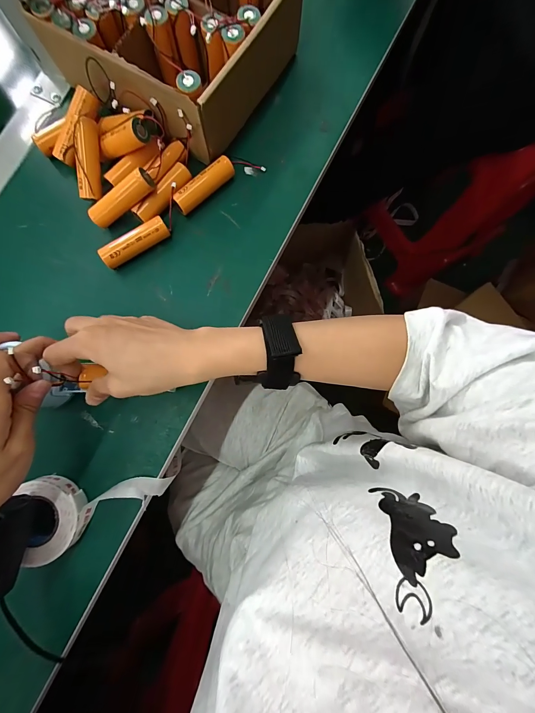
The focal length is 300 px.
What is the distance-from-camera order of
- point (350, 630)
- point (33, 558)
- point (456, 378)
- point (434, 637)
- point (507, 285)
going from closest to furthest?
point (434, 637), point (350, 630), point (456, 378), point (33, 558), point (507, 285)

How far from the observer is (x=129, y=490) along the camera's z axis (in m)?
0.274

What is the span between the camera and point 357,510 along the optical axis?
0.193 meters

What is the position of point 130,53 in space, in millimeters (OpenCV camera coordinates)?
(-127, -281, 277)

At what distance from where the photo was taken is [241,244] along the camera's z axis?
31.9 cm

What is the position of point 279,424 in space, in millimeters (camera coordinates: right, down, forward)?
(19, 104, 458)

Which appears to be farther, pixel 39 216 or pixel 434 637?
pixel 39 216

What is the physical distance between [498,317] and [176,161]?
0.854 m

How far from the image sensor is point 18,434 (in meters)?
0.210

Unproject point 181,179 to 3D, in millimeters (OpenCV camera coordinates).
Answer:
(-89, -184, 310)

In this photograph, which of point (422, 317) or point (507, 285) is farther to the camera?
point (507, 285)

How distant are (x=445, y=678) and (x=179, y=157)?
0.418 meters

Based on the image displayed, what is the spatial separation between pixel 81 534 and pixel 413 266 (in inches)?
40.35

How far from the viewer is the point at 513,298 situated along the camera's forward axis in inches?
34.38

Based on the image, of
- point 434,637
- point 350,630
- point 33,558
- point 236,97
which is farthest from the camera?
point 236,97

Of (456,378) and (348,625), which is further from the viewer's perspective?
(456,378)

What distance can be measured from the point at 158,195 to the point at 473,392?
328 mm

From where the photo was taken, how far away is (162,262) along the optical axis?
0.317m

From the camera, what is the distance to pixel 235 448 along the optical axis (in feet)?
1.521

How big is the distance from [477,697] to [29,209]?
0.483 m

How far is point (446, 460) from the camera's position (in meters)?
0.180

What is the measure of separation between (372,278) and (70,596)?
2.464 ft

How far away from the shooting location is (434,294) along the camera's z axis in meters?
0.905
